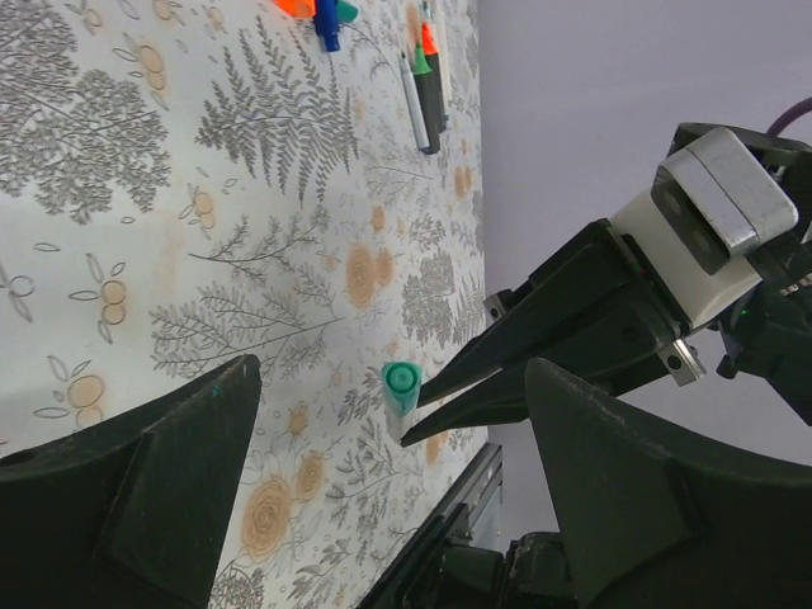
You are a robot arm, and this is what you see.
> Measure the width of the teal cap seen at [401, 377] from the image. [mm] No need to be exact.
~12 mm
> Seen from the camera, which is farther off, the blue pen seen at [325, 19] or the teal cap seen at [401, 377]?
the blue pen
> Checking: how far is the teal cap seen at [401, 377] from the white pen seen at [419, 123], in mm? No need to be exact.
~359 mm
